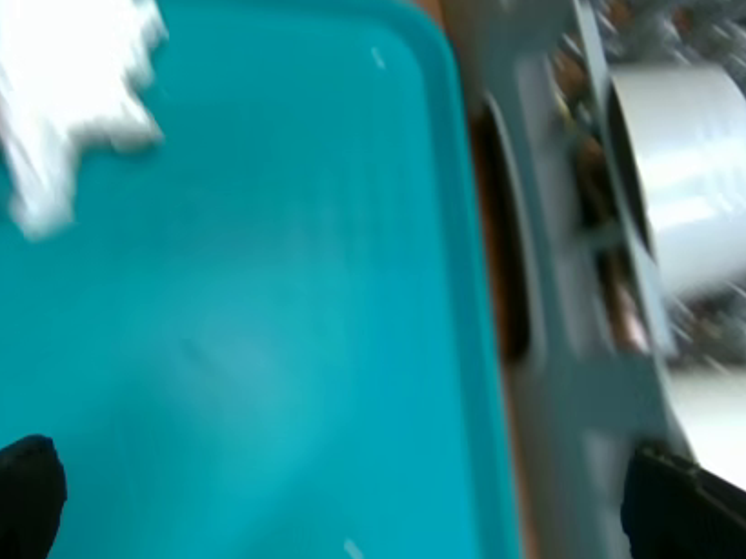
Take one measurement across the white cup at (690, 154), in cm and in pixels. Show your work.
Actual size ≈ 9.9 cm
Opposite edges: (663, 66), (731, 283)
Size in pixels = √((731 - 663)² + (283 - 66)²) = 227 px
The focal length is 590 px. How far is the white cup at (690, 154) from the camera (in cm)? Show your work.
Distance = focal length × actual size / size in pixels = 590 × 9.9 / 227 = 25.7 cm
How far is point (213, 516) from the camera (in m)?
0.260
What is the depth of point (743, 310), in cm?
36.6
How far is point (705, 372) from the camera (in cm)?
25.6
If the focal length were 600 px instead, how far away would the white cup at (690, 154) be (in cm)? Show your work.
Distance = focal length × actual size / size in pixels = 600 × 9.9 / 227 = 26.2 cm
